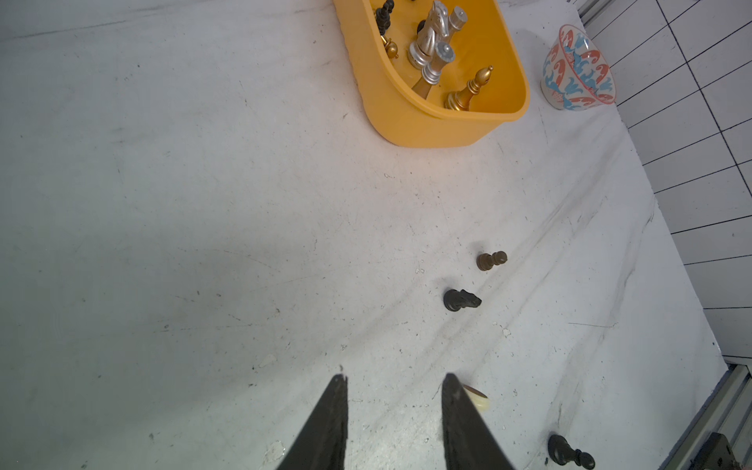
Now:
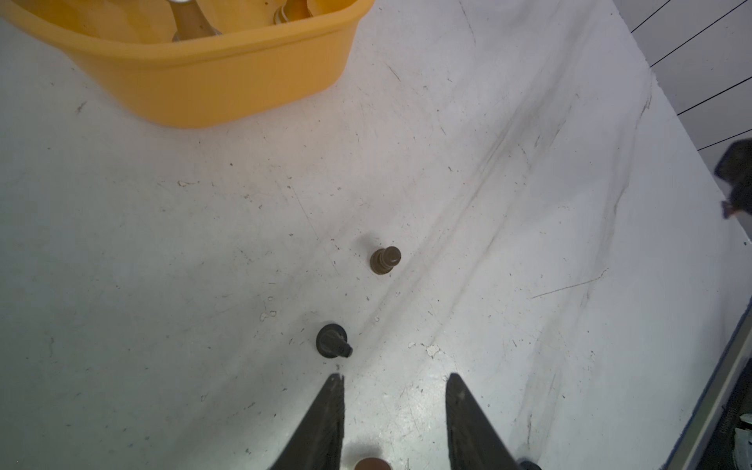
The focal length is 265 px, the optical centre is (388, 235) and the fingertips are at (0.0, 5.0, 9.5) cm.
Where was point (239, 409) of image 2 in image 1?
[399, 323]
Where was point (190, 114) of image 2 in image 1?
[406, 138]
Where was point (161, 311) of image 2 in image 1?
[368, 246]
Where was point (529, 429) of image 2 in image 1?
[559, 413]
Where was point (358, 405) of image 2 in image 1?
[461, 349]
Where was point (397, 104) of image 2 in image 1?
[500, 167]
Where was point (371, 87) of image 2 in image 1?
[487, 152]
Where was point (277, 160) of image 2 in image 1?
[434, 178]
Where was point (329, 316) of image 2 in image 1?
[451, 285]
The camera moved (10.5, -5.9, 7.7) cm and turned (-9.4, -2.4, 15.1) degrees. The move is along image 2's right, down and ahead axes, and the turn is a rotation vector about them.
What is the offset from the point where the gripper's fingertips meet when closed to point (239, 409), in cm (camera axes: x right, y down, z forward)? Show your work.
Same point in image 1: (399, 323)
Lens distortion: small
Corrected for the turn = (399, 323) rotated by (9.4, 2.4, -15.1) degrees = (426, 271)
Shift in x = 426 - 239 = 187 px
Pixels from centre = 426 - 388 = 38 px
Depth = (focal length * move right - pixels from centre * move ahead) / shift = (265 * 10.5 - 38 * 7.7) / 187 = (2782.5 - 292.6) / 187 = 2489.9 / 187 = 13.3 cm
Right of the camera ≈ -7.5 cm
Down from the camera ≈ 8.2 cm
From the fingertips = (right, down, depth) - fingertips = (-7.5, 8.2, 13.3) - (0.0, 5.0, 9.5) = (-7.5, 3.2, 3.8) cm
If I closed now, would that point be between the fingertips? no
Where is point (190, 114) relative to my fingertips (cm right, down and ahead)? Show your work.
Same point in image 1: (406, 138)
Lens distortion: small
Corrected for the turn = (406, 138) rotated by (9.4, 2.4, -15.1) degrees = (385, 82)
Shift in x = 385 - 190 = 195 px
Pixels from centre = 385 - 388 = -3 px
Depth = (focal length * move right - pixels from centre * move ahead) / shift = (265 * 10.5 - (-3) * 7.7) / 195 = (2782.5 - (-23.1)) / 195 = 2805.6 / 195 = 14.4 cm
Right of the camera ≈ -10.8 cm
Down from the camera ≈ -6.2 cm
From the fingertips = (right, down, depth) - fingertips = (-10.8, -6.2, 14.4) - (0.0, 5.0, 9.5) = (-10.8, -11.2, 4.9) cm
If I closed now, would that point be between the fingertips? no
